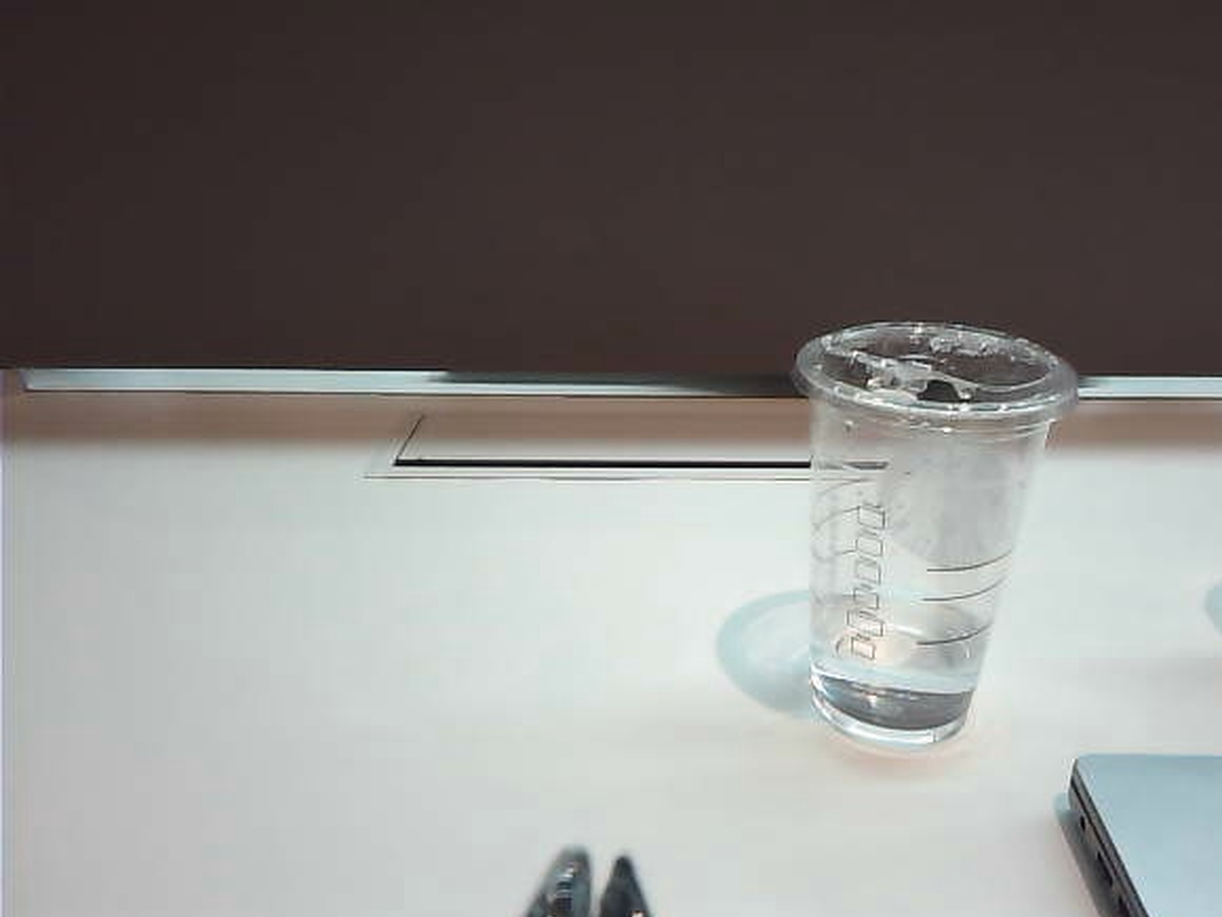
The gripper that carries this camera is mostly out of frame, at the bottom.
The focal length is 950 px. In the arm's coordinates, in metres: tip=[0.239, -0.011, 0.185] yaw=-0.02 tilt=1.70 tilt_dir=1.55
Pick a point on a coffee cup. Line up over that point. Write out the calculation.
Coffee cup: at (928, 536)
Spot straight below the gripper: below the image
Offset right in the image ≈ 0.088 m
Offset up in the image ≈ 0.230 m
Image right, in the arm's axes = (cos(yaw), sin(yaw)) = (cos(-0.02), sin(-0.02)) = (1.000, -0.020)
Image up, in the arm's axes = (-sin(yaw), cos(yaw)) = (0.020, 1.000)
Move = offset right × image right + offset up × image up = 0.088 × (1.000, -0.020) + 0.230 × (0.020, 1.000) = (0.093, 0.228) m
Goal = tip + move = (0.239, -0.011) + (0.093, 0.228) = (0.332, 0.217) m
Length of the move = √(0.093² + 0.228²) = 0.246 m
Already lined up (within 0.02 m)? 0.246 ≥ 0.02, so no
